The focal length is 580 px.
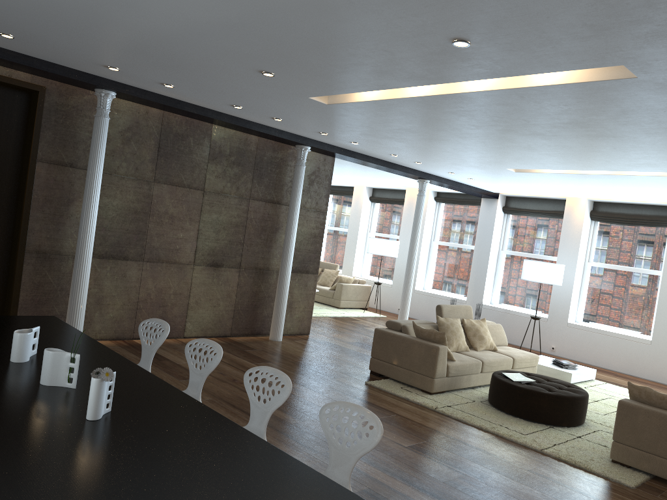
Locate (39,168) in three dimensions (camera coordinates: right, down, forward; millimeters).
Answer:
(-3200, -883, 6286)

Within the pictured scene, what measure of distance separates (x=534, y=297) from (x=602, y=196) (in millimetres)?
2550

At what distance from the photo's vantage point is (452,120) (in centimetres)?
586

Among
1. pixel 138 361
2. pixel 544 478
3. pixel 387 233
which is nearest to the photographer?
pixel 544 478

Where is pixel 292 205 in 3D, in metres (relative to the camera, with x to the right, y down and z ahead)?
(-0.60, -0.65, 8.46)

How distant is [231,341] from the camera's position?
804 centimetres

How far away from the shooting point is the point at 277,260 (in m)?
8.73

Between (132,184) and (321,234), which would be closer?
(132,184)

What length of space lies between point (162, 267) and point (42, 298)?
4.83ft

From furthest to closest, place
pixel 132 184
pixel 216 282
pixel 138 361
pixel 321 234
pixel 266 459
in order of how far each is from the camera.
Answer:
pixel 321 234 → pixel 216 282 → pixel 132 184 → pixel 138 361 → pixel 266 459

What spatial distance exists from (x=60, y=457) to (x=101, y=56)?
4217 mm

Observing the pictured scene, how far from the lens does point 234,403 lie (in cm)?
534

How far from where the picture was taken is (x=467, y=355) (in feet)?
24.6

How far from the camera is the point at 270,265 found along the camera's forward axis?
8649 millimetres

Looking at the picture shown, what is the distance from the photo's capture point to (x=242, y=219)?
820cm

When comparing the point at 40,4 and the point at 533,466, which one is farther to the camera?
the point at 533,466

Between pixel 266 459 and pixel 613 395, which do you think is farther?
pixel 613 395

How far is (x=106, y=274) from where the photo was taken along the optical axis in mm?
6942

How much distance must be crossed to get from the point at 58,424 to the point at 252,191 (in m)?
6.03

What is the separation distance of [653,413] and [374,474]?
8.45 ft

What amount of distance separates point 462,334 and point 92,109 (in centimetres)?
533

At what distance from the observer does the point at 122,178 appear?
6.94 m

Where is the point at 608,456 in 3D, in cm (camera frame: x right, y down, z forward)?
(254, 191, 535)
